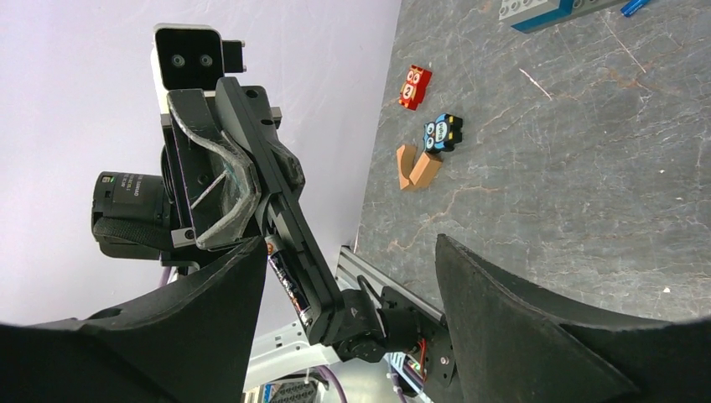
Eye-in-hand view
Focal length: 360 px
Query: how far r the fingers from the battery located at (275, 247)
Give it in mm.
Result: Approximately 33 millimeters.
